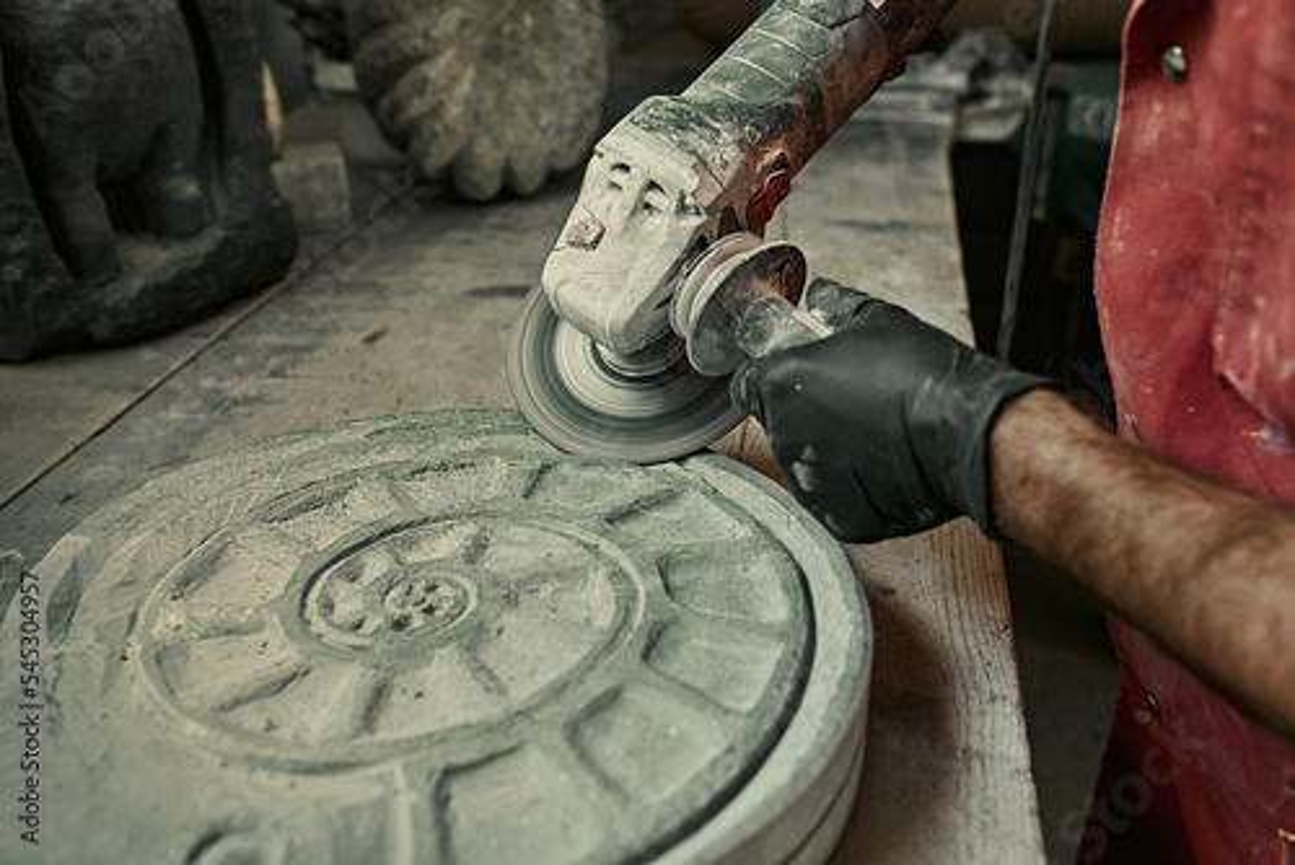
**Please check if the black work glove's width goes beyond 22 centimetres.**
Nope

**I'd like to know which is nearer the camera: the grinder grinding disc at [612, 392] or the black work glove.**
The black work glove

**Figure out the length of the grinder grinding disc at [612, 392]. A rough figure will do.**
13 centimetres

